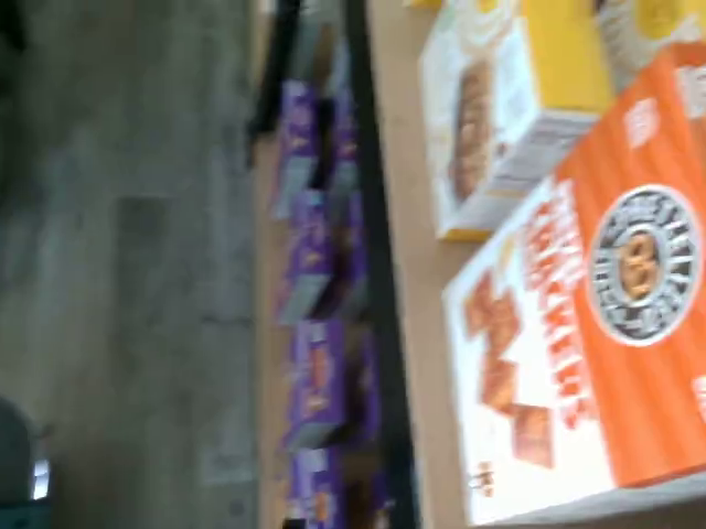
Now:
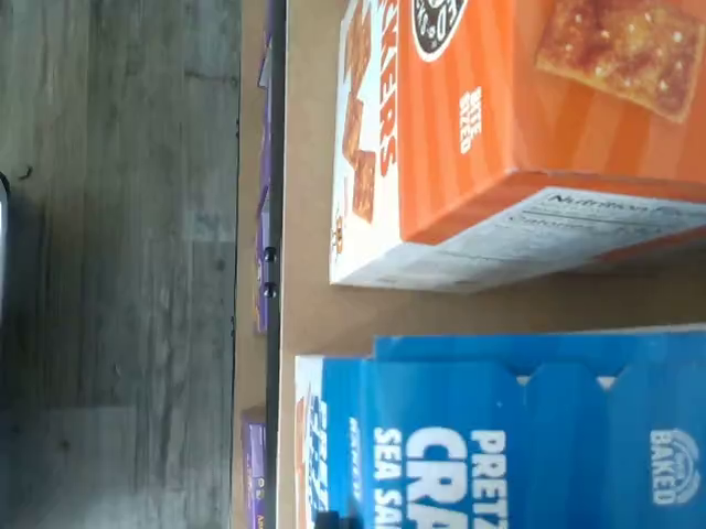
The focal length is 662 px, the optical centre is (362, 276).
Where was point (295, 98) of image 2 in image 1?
[416, 356]
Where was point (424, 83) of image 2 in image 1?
[629, 361]
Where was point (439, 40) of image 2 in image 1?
[648, 332]
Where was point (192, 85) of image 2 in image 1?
[209, 330]
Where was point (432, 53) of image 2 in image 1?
[639, 340]
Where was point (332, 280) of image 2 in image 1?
[475, 522]
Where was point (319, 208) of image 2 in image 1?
[450, 453]
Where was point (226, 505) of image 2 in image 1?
out of view
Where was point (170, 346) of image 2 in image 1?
out of view
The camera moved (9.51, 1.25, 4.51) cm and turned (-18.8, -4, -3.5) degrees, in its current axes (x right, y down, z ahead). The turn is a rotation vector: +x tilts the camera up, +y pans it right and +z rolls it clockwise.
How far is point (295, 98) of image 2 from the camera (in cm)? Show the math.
In image 1: (416, 356)
Lens distortion: small
Without the rotation = (416, 356) rotated by (18.8, 4, 3.5) degrees = (466, 141)
Shift in x = 466 - 295 = 171 px
Pixels from centre = 466 - 362 = 104 px
Depth = (focal length · move right - pixels from centre · move ahead) / shift = (662 · 9.51 - 104 · 4.51) / 171 = (6295.62 - 469.04) / 171 = 5826.58 / 171 = 34.1 cm
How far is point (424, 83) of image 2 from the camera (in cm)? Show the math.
In image 1: (629, 361)
Lens distortion: small
Without the rotation = (629, 361) rotated by (18.8, 4, 3.5) degrees = (688, 159)
Shift in x = 688 - 424 = 264 px
Pixels from centre = 688 - 362 = 326 px
Depth = (focal length · move right - pixels from centre · move ahead) / shift = (662 · 9.51 - 326 · 4.51) / 264 = (6295.62 - 1470.26) / 264 = 4825.36 / 264 = 18.3 cm
